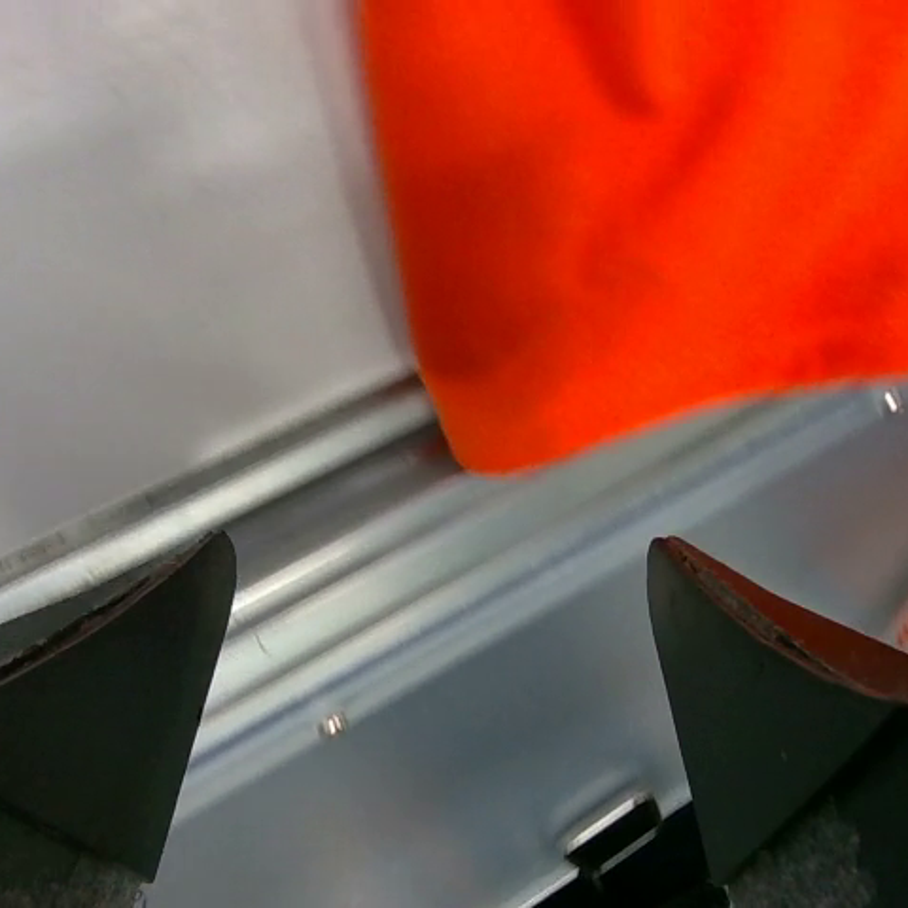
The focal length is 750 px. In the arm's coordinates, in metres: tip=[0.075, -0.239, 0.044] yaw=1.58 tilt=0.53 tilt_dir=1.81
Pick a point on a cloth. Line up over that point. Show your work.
Cloth: pixel (666, 207)
Going straight down, the gripper lands at: (370, 444)
Error right in the image ≈ 0.064 m
Error up in the image ≈ 0.048 m
Image right, in the arm's axes = (cos(yaw), sin(yaw)) = (cos(1.58), sin(1.58)) = (-0.009, 1.000)
Image up, in the arm's axes = (-sin(yaw), cos(yaw)) = (-1.000, -0.009)
Move = error right * image right + error up * image up = 0.064 * (-0.009, 1.000) + 0.048 * (-1.000, -0.009) = (-0.049, 0.064) m
New position = tip + move = (0.075, -0.239) + (-0.049, 0.064) = (0.026, -0.175) m
Distance to move = sqrt((-0.049)^2 + 0.064^2) = 0.081 m
Lined up already (within 0.02 m)? 0.081 >= 0.02, so no
